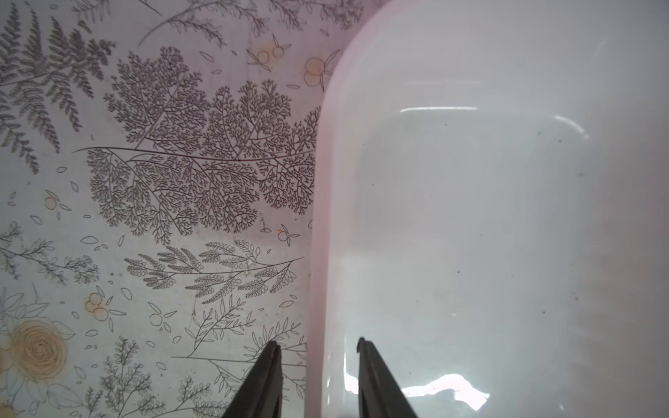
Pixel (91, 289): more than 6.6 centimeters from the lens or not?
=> Yes
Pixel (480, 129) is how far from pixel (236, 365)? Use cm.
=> About 19.3 centimeters
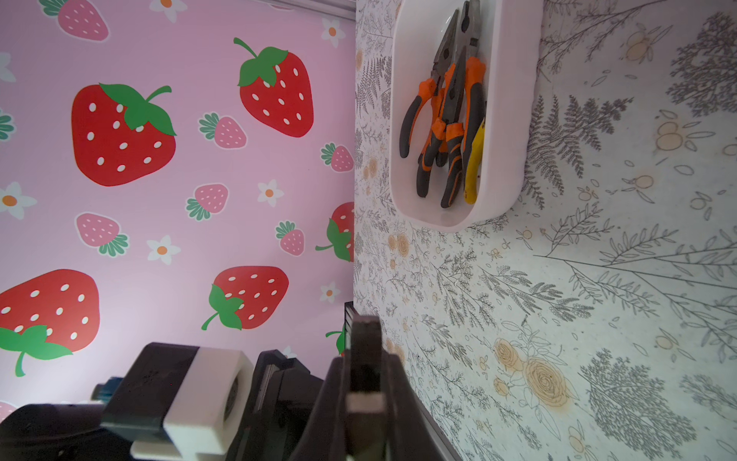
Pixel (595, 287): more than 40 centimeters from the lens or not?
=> No
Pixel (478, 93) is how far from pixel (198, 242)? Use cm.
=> About 64.4 centimeters
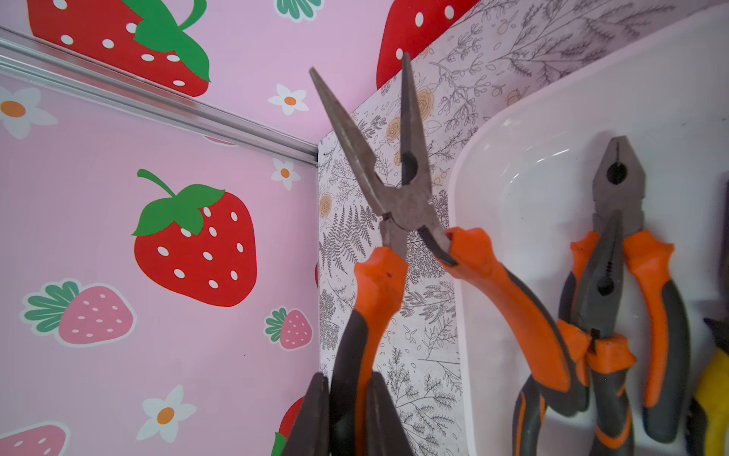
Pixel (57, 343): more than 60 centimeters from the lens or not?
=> No
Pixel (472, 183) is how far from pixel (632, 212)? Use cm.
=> About 8.8 centimeters
